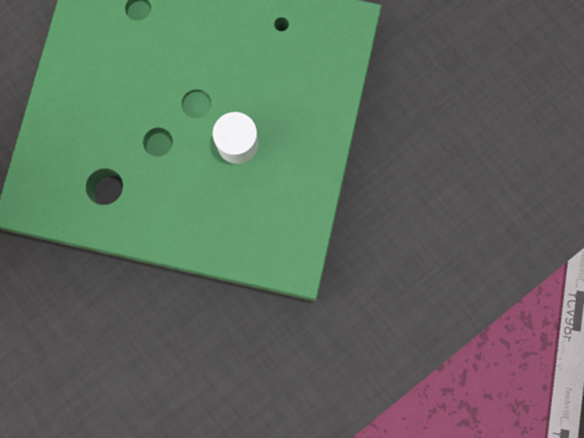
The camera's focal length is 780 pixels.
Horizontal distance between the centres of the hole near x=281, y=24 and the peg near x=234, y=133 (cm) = 5.6
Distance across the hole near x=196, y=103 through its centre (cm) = 1.3
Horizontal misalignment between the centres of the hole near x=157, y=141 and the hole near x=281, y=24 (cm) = 7.3
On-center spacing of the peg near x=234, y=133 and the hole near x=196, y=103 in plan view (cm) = 2.5
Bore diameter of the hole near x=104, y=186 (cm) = 1.6
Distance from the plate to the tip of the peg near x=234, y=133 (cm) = 1.6
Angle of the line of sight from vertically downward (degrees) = 9
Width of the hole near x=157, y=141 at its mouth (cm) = 1.3
